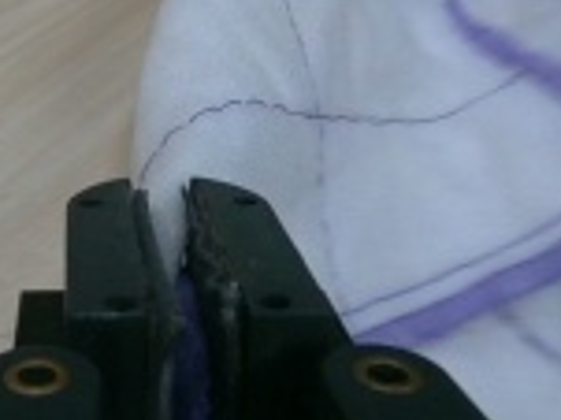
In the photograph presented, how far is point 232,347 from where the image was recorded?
0.272 ft

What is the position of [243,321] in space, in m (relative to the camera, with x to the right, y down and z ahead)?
(-0.004, 0.011, 0.081)

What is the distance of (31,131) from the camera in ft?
0.56

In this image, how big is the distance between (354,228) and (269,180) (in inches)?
1.42

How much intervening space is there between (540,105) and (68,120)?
123mm

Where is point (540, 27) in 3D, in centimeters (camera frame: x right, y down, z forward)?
(7.0, -5.1, 24.3)

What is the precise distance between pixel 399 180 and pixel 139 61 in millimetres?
67

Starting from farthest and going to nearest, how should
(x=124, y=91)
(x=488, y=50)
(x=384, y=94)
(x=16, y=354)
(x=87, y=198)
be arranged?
(x=488, y=50)
(x=384, y=94)
(x=124, y=91)
(x=87, y=198)
(x=16, y=354)

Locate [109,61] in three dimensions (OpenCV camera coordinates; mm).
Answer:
(-41, -36, 189)

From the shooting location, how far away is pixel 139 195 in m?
0.11

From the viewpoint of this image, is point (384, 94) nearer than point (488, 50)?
Yes

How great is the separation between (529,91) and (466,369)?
8.6cm

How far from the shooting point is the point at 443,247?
0.19 m

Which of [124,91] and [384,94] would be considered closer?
[124,91]

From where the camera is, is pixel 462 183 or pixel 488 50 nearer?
pixel 462 183

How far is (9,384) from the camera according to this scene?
6.7 cm

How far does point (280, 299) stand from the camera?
8.2 centimetres

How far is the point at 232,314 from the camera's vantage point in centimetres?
8.4

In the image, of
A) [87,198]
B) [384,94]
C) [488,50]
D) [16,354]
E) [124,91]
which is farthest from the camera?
[488,50]

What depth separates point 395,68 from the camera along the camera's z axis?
216 millimetres

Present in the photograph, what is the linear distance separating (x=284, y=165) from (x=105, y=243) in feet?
0.26

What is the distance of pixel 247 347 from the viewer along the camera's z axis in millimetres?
79

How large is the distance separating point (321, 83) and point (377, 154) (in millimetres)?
24
